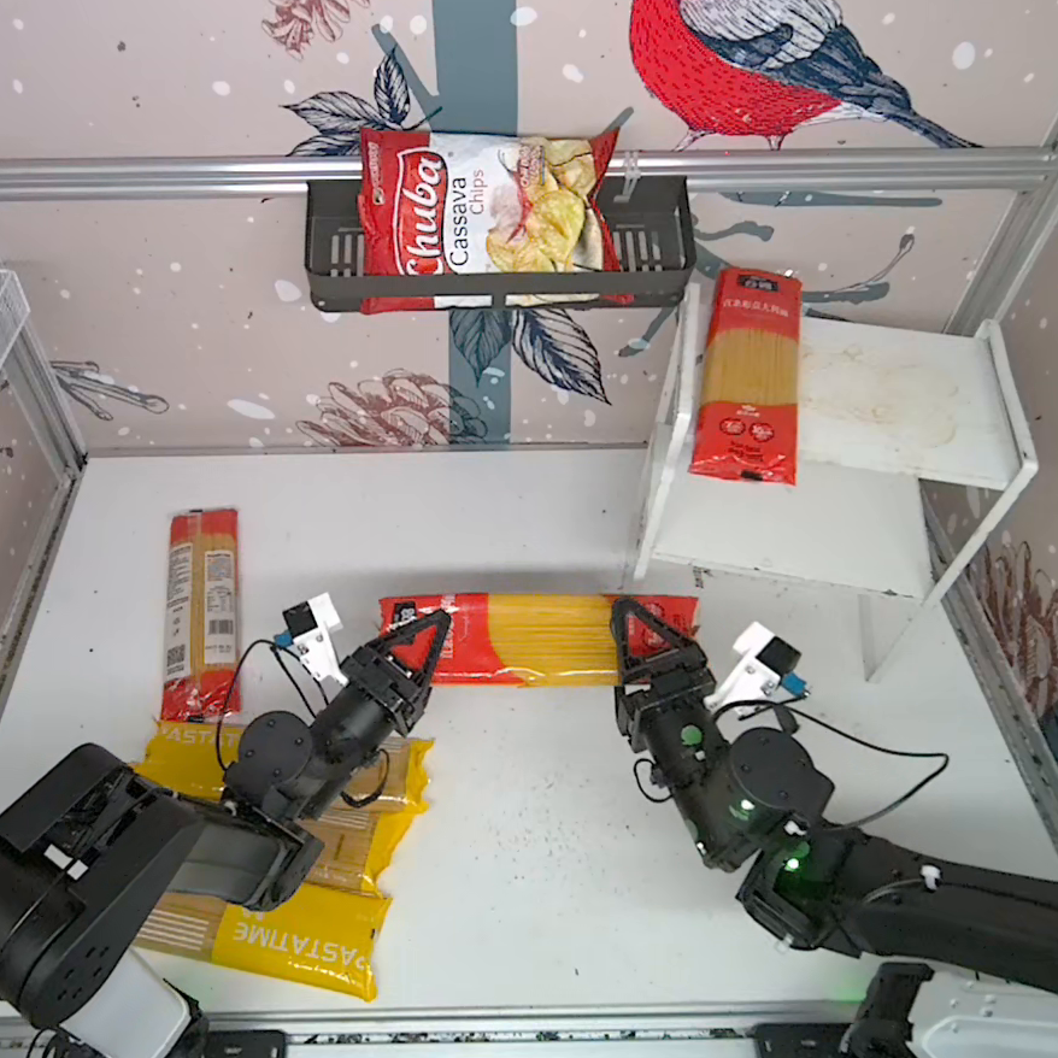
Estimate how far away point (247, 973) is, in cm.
79.9
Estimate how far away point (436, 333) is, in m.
1.151
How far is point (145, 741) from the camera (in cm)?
94.2
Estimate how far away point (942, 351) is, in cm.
85.8
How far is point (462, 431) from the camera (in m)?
1.261
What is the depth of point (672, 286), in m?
0.913
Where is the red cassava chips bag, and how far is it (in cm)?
(431, 201), 88.6 cm
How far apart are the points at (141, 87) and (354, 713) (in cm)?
68.0
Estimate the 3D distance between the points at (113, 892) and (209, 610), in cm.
59.2
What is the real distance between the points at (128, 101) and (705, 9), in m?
0.592
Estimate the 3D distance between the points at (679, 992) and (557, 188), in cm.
76.7
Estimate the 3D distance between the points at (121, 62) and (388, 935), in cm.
89.1
